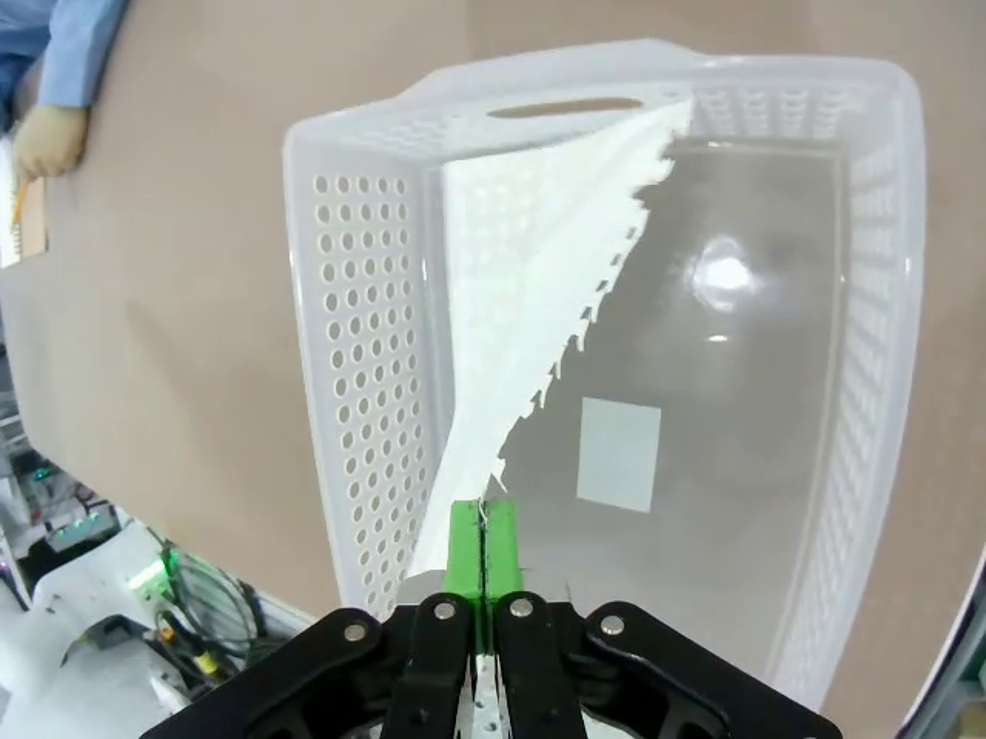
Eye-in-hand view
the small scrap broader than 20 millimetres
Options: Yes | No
Yes
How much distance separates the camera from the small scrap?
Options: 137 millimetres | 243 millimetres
243 millimetres
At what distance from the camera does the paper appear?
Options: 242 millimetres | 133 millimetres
242 millimetres
